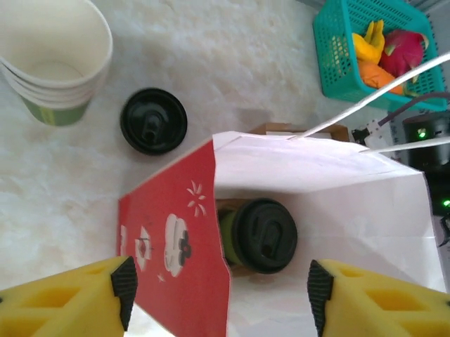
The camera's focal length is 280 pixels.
Query: Sharing only one half of the picture, right or left, which half would mostly leave out the paper bag @ <358, 206>?
[A] left
[B] right
Result: [A]
Query: In standard pixel coordinates, does the round black lid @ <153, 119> have a larger x-coordinate than the cup?
[A] yes
[B] no
Result: [A]
Query: If a divider were set up midway between the cup and the round black lid, which compartment would the cup end up in, from the camera's view: left or right?
[A] left
[B] right
Result: [A]
Query: Sliding a ruler held flat across the picture from its bottom edge upward, which of the round black lid or the cup does the ruler reach first?
[A] the cup
[B] the round black lid
Result: [B]
